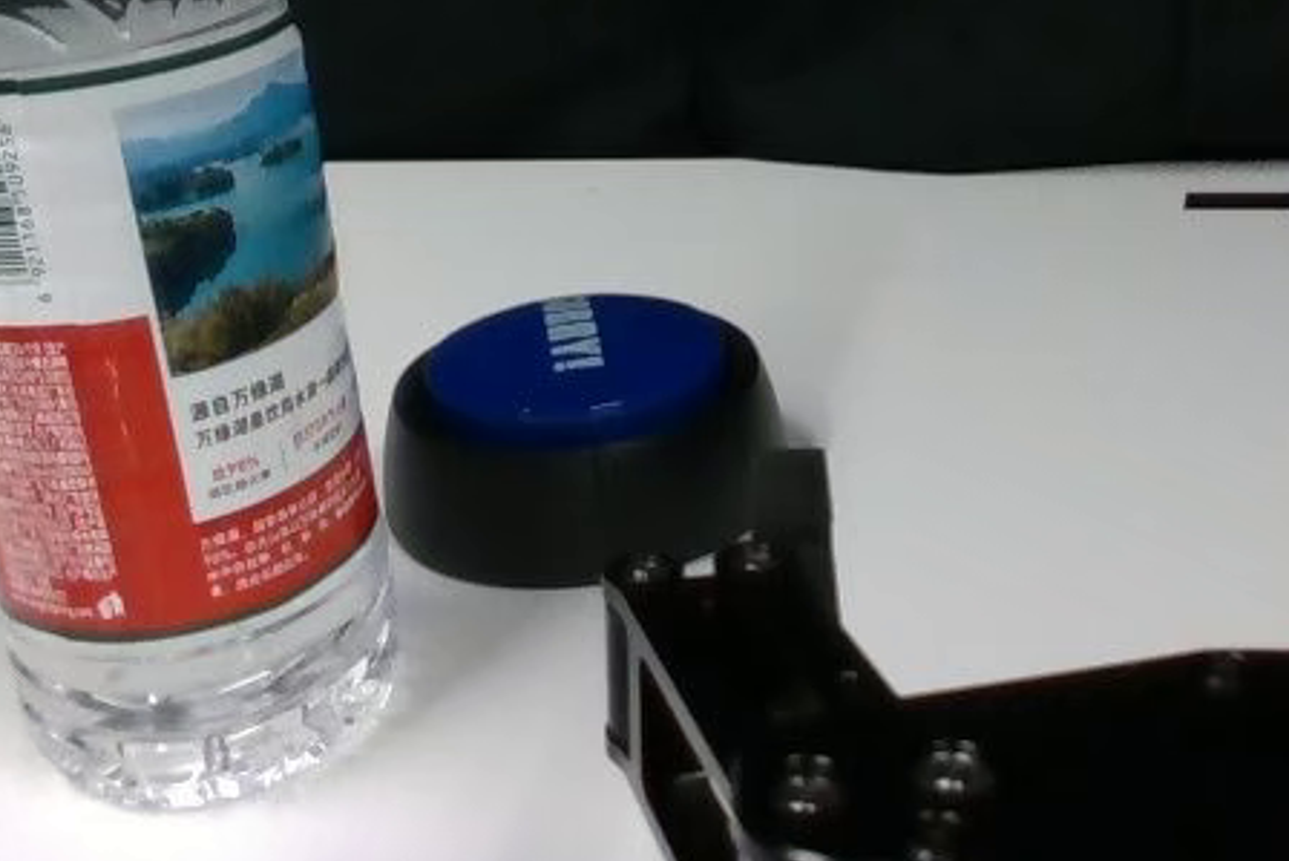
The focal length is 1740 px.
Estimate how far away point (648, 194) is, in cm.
58.9
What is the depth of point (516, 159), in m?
0.645
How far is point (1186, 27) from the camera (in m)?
0.547
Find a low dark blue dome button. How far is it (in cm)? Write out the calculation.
Position in the image: (576, 433)
Endpoints: (386, 440), (772, 440)
Apparent size = 772 - 386 = 386 px
True size ≈ 8.0 cm
Distance = focal length · true size / apparent size = 1740 · 8.0 / 386 = 36.1 cm
